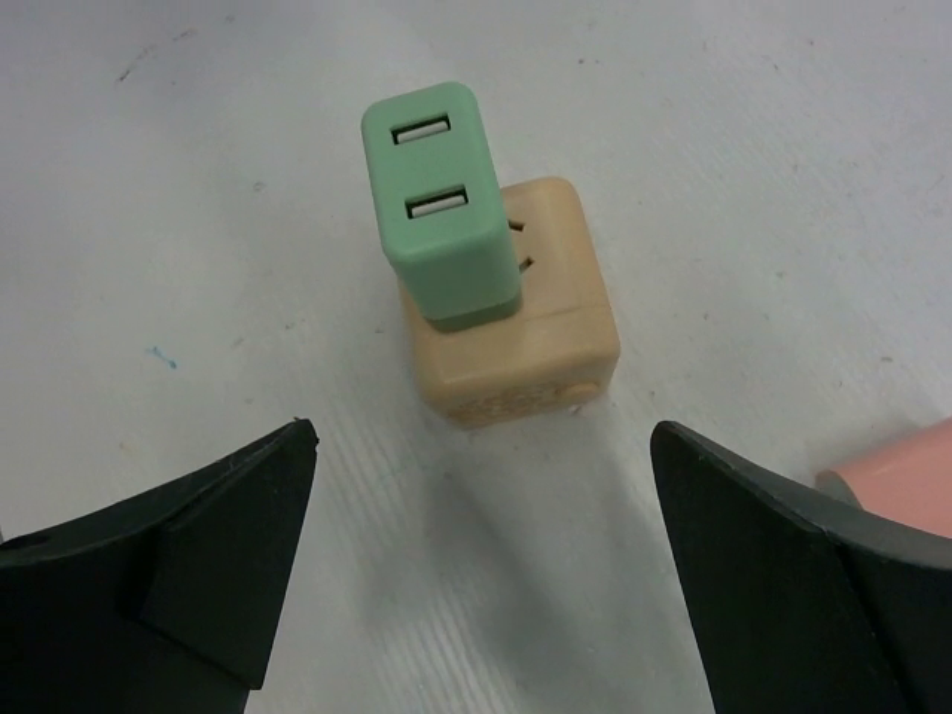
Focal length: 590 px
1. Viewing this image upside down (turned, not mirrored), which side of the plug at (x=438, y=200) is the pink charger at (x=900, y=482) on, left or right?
left
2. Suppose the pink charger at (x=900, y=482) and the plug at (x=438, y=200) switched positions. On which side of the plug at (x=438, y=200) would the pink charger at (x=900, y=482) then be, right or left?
left
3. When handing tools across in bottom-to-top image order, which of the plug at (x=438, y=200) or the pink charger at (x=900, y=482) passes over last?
the plug
